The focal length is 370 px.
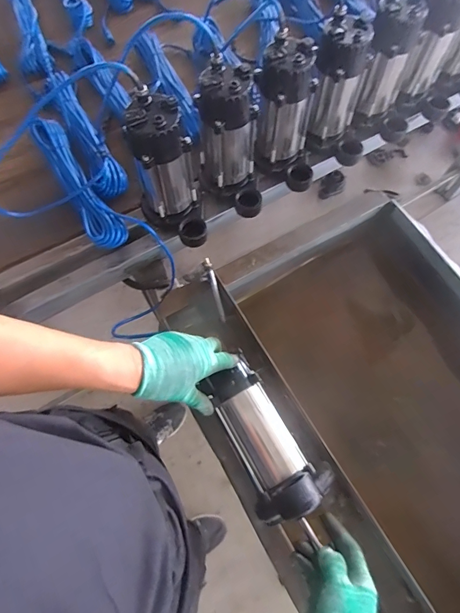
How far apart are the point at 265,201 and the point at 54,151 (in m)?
0.45

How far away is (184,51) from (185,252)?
77.8cm

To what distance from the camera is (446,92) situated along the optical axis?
2.910 ft

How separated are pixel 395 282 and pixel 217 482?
35.77 inches

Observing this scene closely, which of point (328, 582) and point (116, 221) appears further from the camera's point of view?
point (116, 221)

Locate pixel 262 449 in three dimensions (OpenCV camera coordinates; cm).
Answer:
(4.6, 20.4, 52.8)

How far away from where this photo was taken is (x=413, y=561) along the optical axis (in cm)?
67.0

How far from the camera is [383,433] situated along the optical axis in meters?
0.77

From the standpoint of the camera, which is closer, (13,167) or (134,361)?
(134,361)

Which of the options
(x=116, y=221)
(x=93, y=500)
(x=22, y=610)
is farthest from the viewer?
(x=116, y=221)

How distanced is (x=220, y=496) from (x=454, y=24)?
1393 mm

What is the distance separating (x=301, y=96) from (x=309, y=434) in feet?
1.90

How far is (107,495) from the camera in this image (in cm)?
33.5

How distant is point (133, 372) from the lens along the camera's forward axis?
0.45 m

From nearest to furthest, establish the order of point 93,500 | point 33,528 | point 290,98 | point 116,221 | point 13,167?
point 33,528, point 93,500, point 290,98, point 116,221, point 13,167

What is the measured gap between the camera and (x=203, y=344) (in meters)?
0.51

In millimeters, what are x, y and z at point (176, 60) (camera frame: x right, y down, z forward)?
(-135, -618, 930)

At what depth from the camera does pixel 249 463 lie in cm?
53.1

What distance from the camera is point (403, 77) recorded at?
0.78 meters

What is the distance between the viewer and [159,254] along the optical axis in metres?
0.76

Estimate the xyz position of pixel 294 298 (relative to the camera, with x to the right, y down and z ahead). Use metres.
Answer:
(0.149, -0.018, 0.855)

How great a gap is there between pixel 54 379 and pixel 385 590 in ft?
1.76
